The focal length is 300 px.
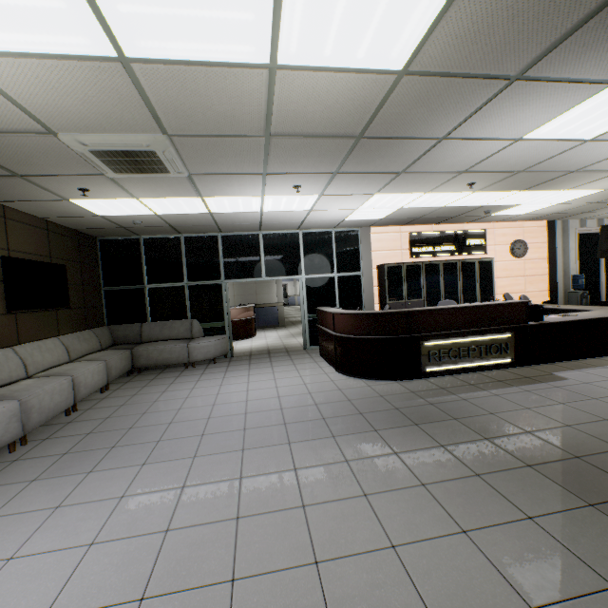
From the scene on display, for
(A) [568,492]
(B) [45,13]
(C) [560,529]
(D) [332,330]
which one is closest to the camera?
(B) [45,13]

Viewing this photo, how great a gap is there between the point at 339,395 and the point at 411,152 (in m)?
3.52

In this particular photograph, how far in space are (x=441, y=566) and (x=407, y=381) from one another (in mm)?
3508

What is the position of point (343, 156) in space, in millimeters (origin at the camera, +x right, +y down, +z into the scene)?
(491, -1838, 3783)

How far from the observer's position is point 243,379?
233 inches

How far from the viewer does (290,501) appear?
242 cm

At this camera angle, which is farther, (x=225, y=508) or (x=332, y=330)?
(x=332, y=330)

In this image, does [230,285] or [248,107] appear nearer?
[248,107]

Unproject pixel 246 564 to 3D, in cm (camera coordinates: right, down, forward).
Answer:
(-36, 161, 188)

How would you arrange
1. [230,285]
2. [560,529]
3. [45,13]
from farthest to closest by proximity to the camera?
[230,285], [560,529], [45,13]

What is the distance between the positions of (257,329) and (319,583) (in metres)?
12.4

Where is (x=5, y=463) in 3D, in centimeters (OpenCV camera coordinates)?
(-327, 174, 332)

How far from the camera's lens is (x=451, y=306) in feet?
17.4

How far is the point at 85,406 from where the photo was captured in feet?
16.4

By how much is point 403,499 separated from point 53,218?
7.06 m

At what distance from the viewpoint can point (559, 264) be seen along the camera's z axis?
31.6 feet

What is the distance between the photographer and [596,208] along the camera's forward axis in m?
8.08

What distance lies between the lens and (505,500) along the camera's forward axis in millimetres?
2273

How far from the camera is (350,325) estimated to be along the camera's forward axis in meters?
5.52

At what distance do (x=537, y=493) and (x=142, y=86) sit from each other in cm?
434

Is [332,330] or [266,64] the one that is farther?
[332,330]

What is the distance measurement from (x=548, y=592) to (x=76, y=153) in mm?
5151

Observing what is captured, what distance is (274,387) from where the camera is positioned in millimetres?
5332
